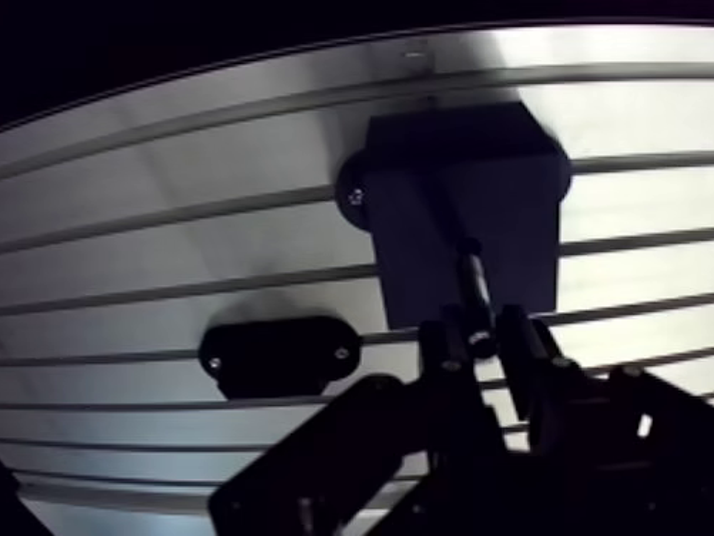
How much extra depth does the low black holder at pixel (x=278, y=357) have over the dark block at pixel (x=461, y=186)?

~12.8 cm

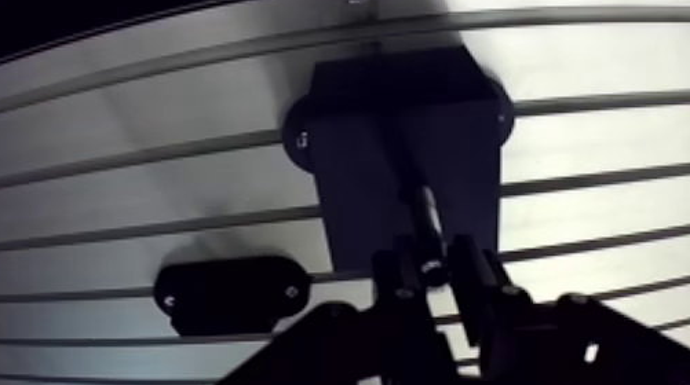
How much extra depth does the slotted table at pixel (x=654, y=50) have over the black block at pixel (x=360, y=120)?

~4.8 cm

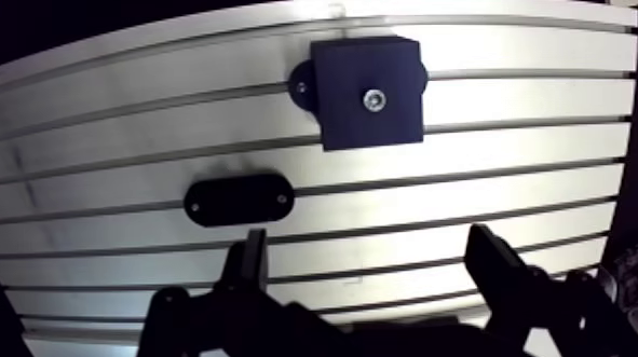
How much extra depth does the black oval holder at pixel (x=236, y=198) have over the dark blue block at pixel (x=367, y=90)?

~9.0 cm

